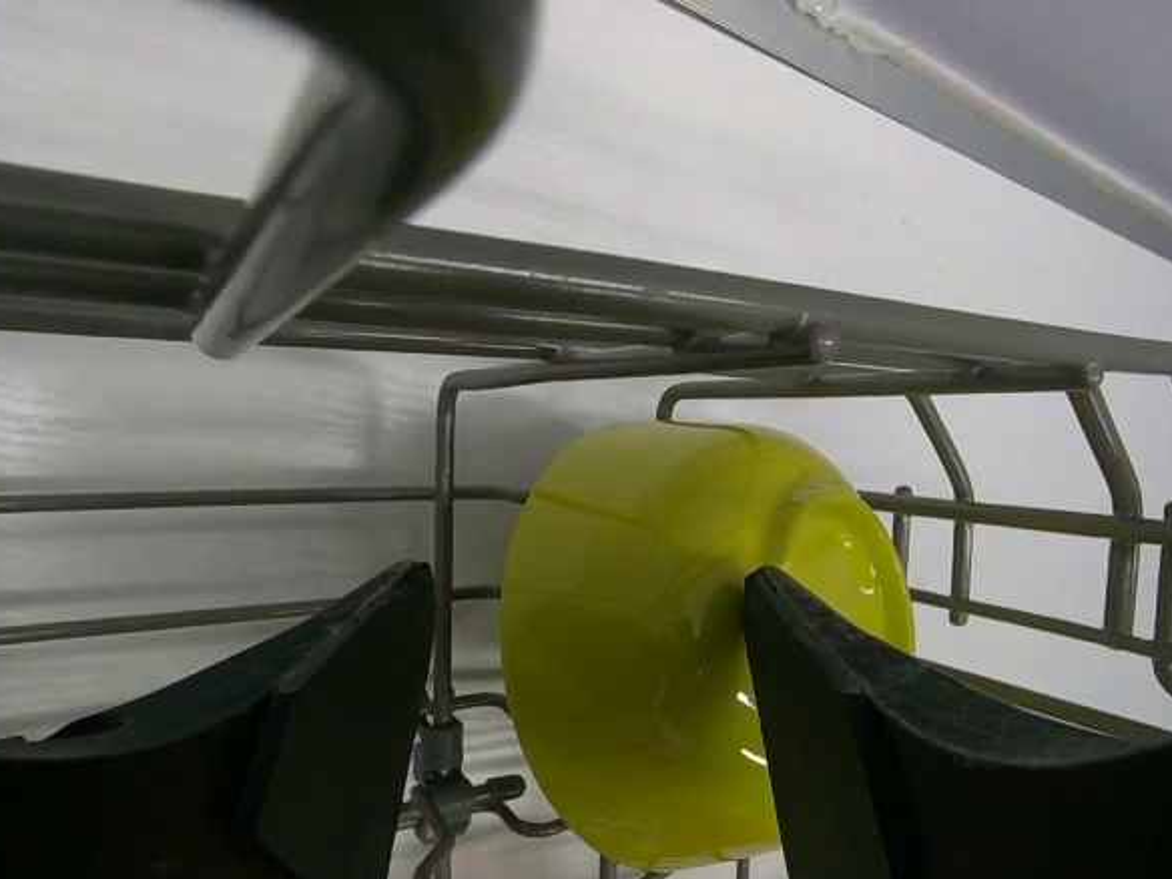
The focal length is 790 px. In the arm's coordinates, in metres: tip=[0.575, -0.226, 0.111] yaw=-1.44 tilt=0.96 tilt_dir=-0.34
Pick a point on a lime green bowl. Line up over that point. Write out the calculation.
Lime green bowl: pixel (645, 530)
Going straight down, the gripper lands at: (551, 566)
Gap right in the image: about 0.014 m
Gap up in the image: about 0.007 m
Image right, in the arm's axes = (cos(yaw), sin(yaw)) = (cos(-1.44), sin(-1.44)) = (0.130, -0.991)
Image up, in the arm's axes = (-sin(yaw), cos(yaw)) = (0.991, 0.130)
Move = gap right * image right + gap up * image up = 0.014 * (0.130, -0.991) + 0.007 * (0.991, 0.130) = (0.009, -0.013) m
Target = tip + move = (0.575, -0.226) + (0.009, -0.013) = (0.584, -0.239) m
Distance to move = sqrt(0.009^2 + (-0.013)^2) = 0.016 m
Lined up before the move (within 0.02 m)? 0.016 < 0.02, so yes
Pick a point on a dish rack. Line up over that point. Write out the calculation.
Dish rack: pixel (79, 255)
Going straight down, the gripper lands at: (551, 566)
Gap right in the image: about -0.076 m
Gap up in the image: about 0.041 m
Image right, in the arm's axes = (cos(yaw), sin(yaw)) = (cos(-1.44), sin(-1.44)) = (0.130, -0.991)
Image up, in the arm's axes = (-sin(yaw), cos(yaw)) = (0.991, 0.130)
Move = gap right * image right + gap up * image up = -0.076 * (0.130, -0.991) + 0.041 * (0.991, 0.130) = (0.031, 0.081) m
Target = tip + move = (0.575, -0.226) + (0.031, 0.081) = (0.606, -0.145) m
Distance to move = sqrt(0.031^2 + 0.081^2) = 0.087 m
Lined up before the move (within 0.02 m)? 0.087 >= 0.02, so no
